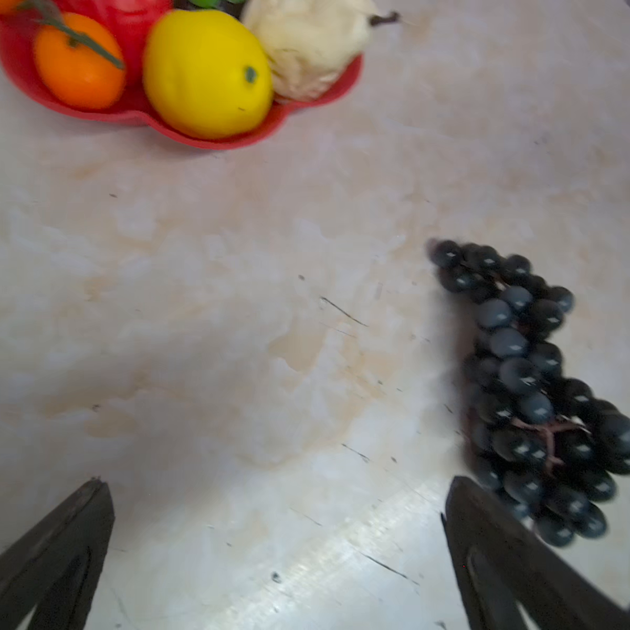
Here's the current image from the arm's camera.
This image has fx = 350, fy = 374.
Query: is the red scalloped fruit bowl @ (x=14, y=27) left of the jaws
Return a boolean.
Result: true
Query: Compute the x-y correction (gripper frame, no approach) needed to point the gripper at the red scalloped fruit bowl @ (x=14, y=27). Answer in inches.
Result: left: 5.5 inches; up: 5.0 inches
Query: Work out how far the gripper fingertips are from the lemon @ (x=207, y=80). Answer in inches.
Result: 7.0 inches
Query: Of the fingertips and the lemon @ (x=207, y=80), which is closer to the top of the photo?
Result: the lemon @ (x=207, y=80)
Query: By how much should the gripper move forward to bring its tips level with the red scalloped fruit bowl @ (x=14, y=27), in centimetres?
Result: 16.9 centimetres
